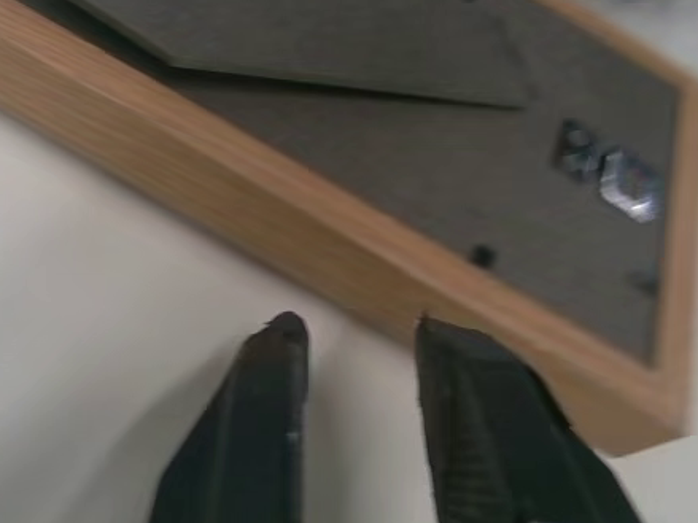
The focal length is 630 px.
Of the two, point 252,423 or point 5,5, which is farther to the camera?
point 5,5

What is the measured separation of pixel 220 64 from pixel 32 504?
79 millimetres

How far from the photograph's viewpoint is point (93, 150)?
12.1cm

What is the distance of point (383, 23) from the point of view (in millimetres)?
140

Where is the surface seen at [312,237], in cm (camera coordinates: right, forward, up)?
(-0.7, 11.6, 0.4)

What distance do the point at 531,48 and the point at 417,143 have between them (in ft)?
0.20

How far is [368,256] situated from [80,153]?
2.26 inches

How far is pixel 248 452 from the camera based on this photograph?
6.4 centimetres

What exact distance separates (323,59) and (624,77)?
0.323 feet

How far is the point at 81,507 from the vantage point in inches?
3.64

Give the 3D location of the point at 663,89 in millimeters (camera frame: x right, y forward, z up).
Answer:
(88, 183, 48)

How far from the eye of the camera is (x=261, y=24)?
11.9 cm

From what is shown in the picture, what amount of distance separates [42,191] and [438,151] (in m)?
0.08

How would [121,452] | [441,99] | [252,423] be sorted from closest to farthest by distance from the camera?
1. [252,423]
2. [121,452]
3. [441,99]

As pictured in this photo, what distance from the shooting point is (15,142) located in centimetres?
11.9

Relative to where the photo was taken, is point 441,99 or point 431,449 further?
point 441,99

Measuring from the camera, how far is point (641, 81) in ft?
0.59

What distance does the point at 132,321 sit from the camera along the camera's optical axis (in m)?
0.11

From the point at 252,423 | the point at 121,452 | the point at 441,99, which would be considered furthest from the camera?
the point at 441,99

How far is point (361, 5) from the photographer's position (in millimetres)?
137

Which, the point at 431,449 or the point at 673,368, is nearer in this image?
the point at 431,449

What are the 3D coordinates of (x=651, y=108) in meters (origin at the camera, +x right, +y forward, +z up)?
(0.081, 0.175, 0.041)

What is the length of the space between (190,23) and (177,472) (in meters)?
0.08
